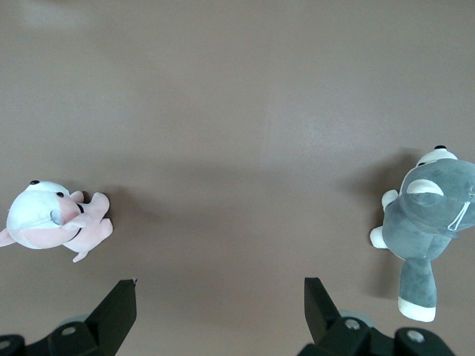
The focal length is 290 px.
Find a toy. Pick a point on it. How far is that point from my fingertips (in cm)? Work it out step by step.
Where the fingertips would meet: pixel (220, 283), depth ~ 16.4 cm
Toy: pixel (47, 218), depth ~ 44.7 cm
Forward = object depth - fingertip depth = 44.7 - 16.4 = 28.3 cm
Right of the fingertips ~ -29.1 cm
Down from the fingertips ~ 0.2 cm
Straight-line distance = sqrt(forward**2 + right**2 + down**2) = sqrt(28.3**2 + (-29.1)**2 + 0.2**2) = 40.6 cm
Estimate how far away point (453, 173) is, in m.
0.381
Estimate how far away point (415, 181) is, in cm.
39.4
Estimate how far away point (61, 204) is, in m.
0.470
